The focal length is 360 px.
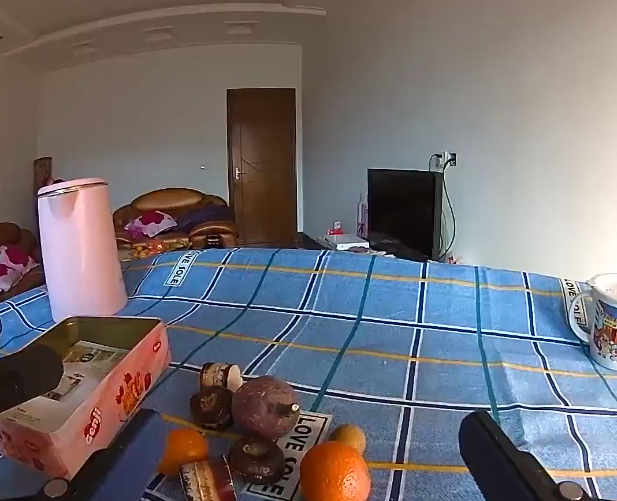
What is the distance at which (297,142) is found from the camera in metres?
4.577

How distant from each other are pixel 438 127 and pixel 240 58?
10.945 feet

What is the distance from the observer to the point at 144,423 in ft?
0.284

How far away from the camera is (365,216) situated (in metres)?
2.543

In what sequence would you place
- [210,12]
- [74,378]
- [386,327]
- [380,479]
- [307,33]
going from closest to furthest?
[380,479] → [74,378] → [386,327] → [210,12] → [307,33]

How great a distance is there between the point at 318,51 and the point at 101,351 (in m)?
4.057

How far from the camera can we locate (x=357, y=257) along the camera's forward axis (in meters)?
0.529

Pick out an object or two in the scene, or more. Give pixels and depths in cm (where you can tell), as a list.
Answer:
- pink kettle (79, 247): 44.3 cm
- round purple-brown fruit (265, 406): 22.4 cm
- open pink tin box (88, 397)
- printed mug (616, 320): 28.0 cm

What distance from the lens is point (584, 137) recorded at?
3.028 ft

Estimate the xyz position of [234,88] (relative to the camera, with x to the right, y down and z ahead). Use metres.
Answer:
(-0.924, -2.106, 4.159)

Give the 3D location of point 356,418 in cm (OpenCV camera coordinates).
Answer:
(3.8, 13.3, 25.9)

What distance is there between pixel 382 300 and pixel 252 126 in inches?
170.47

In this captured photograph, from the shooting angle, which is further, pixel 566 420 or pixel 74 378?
pixel 74 378

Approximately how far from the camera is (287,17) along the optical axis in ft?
11.042

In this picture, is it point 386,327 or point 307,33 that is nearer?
point 386,327

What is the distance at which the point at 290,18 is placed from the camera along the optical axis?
339.9 centimetres

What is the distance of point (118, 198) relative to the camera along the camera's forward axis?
12.959 ft

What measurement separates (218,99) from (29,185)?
2.605 meters
